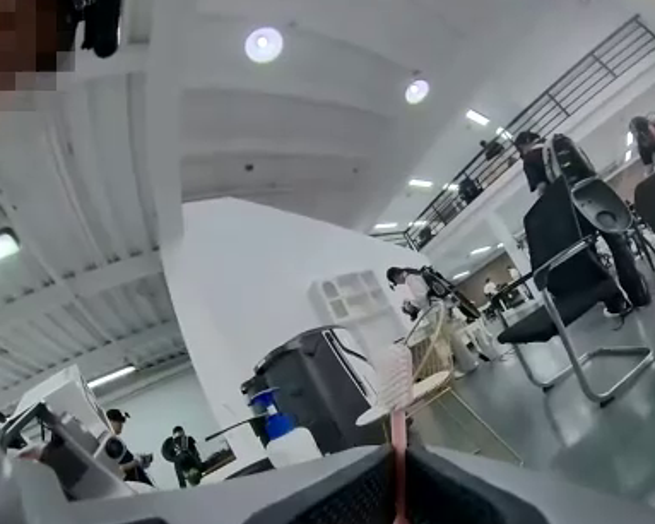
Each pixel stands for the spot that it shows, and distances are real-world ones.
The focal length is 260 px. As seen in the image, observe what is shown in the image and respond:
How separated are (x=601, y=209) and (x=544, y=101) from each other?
4.789 m

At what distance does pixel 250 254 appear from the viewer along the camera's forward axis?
3.225 metres

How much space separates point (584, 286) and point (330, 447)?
163.1 centimetres

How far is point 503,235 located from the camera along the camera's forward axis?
4.719 meters

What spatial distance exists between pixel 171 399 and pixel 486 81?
859.3 centimetres

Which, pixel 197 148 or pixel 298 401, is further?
pixel 197 148

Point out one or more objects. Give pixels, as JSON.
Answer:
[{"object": "pink toothbrush", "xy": [401, 442]}]

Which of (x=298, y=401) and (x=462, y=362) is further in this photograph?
(x=462, y=362)

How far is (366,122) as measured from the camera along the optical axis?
5.721 m

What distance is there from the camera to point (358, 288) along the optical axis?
11.273 feet

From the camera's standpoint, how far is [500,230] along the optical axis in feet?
15.667

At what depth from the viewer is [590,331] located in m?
1.199

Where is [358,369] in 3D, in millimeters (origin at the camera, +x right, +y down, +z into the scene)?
(195, 753, 1729)

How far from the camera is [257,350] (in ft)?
7.708

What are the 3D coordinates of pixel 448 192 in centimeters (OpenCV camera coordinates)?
(298.7, -189.0, 617.5)

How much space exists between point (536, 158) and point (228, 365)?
9.212ft

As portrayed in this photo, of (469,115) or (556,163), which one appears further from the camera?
(469,115)

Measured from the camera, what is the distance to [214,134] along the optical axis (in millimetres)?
4850
